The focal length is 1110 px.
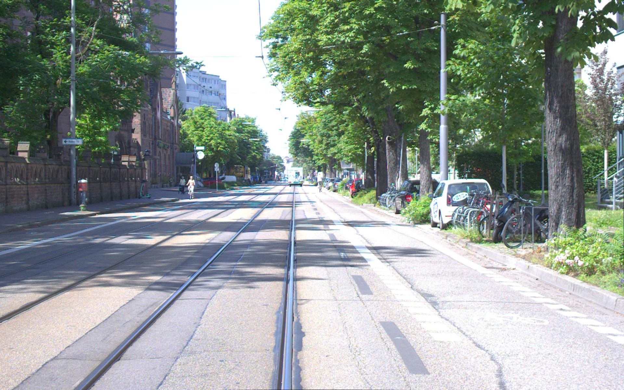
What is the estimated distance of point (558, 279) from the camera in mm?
16926

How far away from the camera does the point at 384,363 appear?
9290 mm

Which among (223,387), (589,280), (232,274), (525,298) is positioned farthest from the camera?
(232,274)

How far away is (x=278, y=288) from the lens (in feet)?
49.9

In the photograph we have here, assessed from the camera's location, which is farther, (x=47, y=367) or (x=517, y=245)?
(x=517, y=245)

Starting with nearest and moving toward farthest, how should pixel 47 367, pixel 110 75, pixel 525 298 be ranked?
pixel 47 367 < pixel 525 298 < pixel 110 75

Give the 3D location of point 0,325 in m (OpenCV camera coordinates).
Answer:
(-3.24, 1.39, 11.64)

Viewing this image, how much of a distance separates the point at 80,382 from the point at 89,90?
5142 centimetres

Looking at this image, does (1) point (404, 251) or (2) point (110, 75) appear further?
(2) point (110, 75)

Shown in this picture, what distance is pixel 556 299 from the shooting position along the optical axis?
582 inches

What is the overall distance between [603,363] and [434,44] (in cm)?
2968

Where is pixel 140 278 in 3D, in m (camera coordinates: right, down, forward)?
(-2.53, 1.29, 16.64)

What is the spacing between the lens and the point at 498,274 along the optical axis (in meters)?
18.2

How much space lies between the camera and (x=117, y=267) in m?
18.9

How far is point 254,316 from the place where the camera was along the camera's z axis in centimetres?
1203

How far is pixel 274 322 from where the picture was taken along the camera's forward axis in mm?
11508

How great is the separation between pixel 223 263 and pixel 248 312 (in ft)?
24.1

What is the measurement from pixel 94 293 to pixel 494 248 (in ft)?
34.7

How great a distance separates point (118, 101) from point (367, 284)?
46.6m

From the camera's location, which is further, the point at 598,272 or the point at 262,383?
the point at 598,272

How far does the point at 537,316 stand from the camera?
41.2 feet

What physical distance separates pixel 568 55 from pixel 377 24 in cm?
2028

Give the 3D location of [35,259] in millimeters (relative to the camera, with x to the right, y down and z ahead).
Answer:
(-5160, 1288, 20961)
